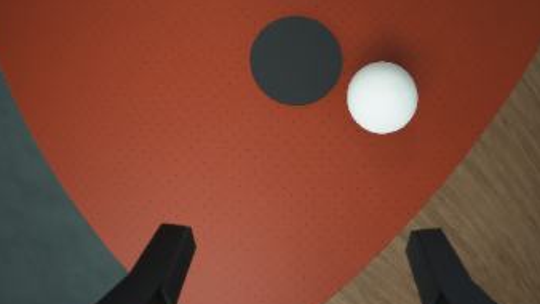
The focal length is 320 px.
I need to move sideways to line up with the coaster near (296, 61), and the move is 0.3 in to the left.
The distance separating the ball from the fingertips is 6.7 in.
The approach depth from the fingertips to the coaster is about 8.7 in.
